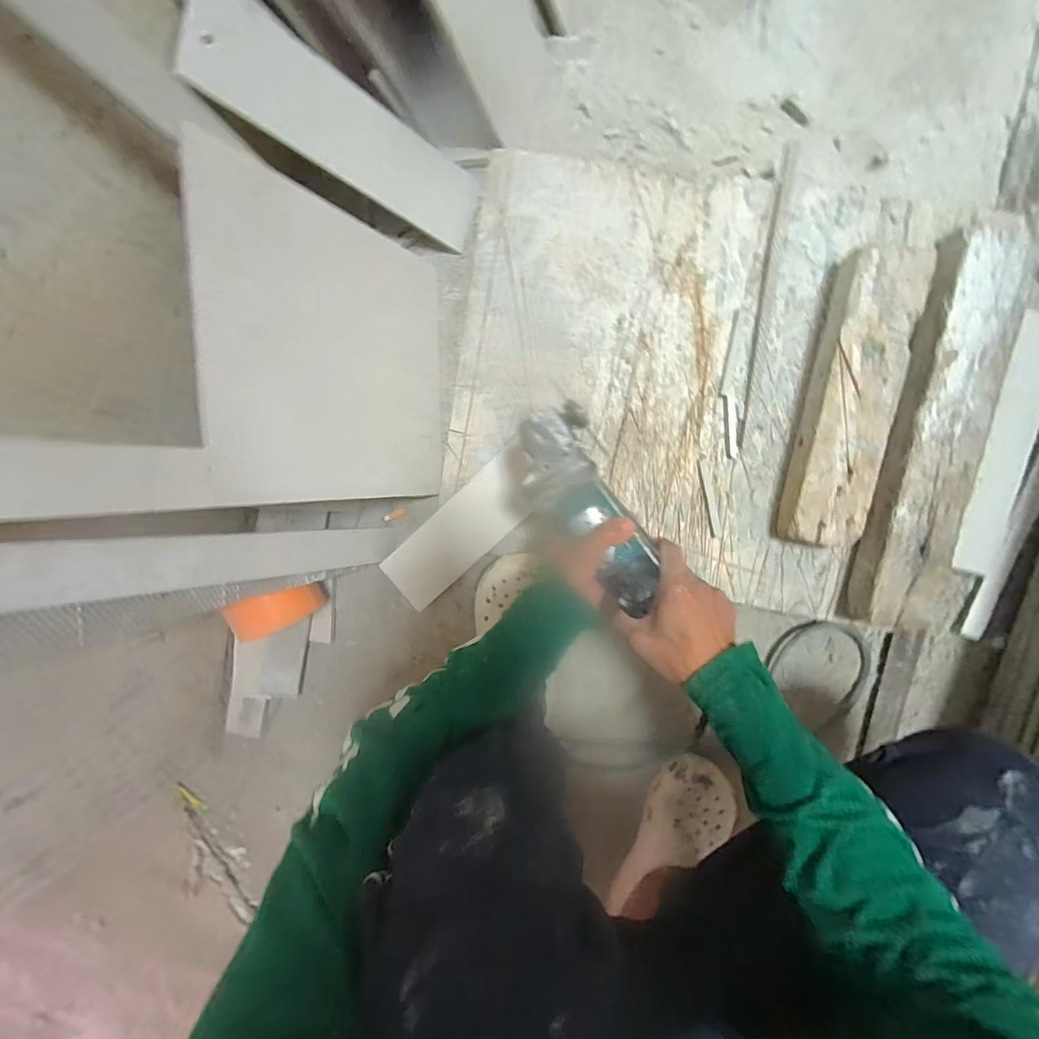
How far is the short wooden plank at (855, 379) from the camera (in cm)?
49.9
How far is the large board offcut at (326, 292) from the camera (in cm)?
47.7
